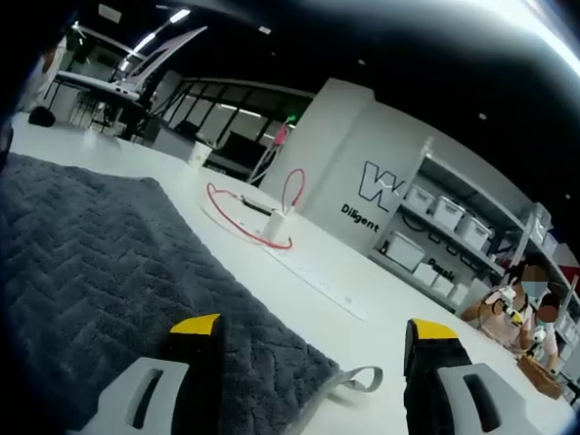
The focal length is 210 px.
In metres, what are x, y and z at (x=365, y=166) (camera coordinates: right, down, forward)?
(0.942, -0.654, 2.445)

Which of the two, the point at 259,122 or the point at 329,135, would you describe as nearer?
the point at 329,135

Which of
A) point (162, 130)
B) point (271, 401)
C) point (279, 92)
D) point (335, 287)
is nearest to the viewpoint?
point (271, 401)

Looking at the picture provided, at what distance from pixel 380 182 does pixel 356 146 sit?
0.58m

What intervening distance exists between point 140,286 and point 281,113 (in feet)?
13.10

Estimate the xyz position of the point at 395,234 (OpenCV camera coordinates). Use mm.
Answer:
(1087, 167, 1936)

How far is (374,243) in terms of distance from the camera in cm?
185.1

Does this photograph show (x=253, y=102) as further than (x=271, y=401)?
Yes

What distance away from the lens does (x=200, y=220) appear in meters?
0.29

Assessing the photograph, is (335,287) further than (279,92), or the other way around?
(279,92)

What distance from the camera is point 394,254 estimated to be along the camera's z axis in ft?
6.22

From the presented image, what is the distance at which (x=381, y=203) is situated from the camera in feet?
7.67

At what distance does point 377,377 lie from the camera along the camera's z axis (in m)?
0.11

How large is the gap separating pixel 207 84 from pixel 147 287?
6.13 metres

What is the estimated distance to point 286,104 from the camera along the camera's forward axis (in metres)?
3.52

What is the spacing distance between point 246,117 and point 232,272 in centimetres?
429.5

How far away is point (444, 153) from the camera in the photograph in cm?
203.1

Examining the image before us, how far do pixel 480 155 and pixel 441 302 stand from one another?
203.4 centimetres

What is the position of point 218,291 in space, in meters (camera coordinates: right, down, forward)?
(-0.057, 0.057, 0.147)

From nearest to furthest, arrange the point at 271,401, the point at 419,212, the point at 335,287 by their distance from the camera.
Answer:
the point at 271,401 < the point at 335,287 < the point at 419,212

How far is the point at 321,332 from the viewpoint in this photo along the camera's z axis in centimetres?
18.5

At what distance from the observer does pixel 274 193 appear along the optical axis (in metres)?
2.71

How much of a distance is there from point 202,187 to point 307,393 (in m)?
0.48
